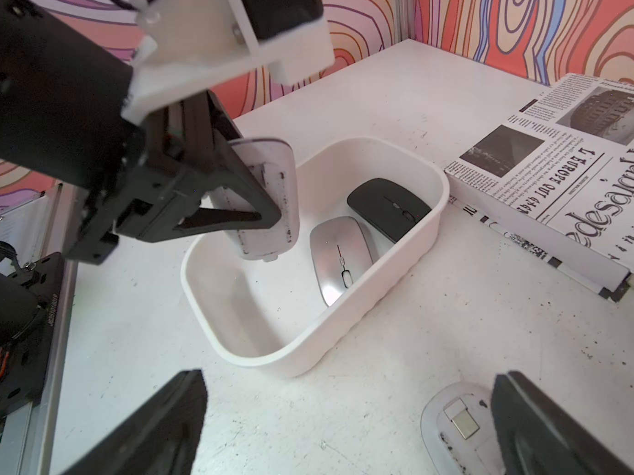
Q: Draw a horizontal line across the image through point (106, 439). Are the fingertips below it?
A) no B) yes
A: A
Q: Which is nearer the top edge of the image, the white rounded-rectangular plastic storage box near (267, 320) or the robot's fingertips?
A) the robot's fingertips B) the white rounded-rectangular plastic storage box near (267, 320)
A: B
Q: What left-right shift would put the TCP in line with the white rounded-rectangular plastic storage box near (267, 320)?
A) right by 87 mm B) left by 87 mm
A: B
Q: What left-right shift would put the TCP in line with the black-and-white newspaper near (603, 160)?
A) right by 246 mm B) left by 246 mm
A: A
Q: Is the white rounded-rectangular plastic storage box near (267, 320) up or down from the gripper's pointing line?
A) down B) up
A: A
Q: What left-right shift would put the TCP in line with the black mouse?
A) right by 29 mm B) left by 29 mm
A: A
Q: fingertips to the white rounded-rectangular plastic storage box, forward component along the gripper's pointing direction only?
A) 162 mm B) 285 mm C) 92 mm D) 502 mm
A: A
